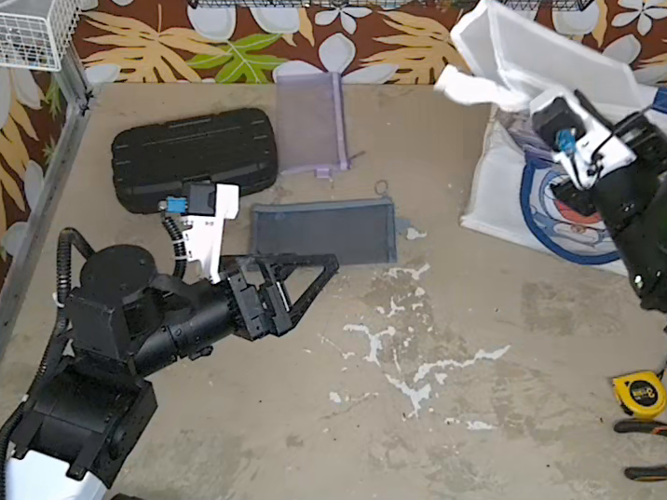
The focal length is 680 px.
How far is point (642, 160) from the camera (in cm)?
57.1
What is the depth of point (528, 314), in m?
0.969
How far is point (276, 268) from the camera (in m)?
0.584
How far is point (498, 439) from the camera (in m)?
0.857
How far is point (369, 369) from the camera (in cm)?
91.3
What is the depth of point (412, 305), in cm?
97.1
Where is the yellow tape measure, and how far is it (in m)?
(639, 394), 0.865 m
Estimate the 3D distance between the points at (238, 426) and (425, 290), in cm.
31.2
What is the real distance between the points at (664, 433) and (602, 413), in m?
0.075
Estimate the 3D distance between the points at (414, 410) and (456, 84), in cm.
49.5
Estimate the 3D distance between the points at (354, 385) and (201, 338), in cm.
36.4
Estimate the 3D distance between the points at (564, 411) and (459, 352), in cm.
15.1
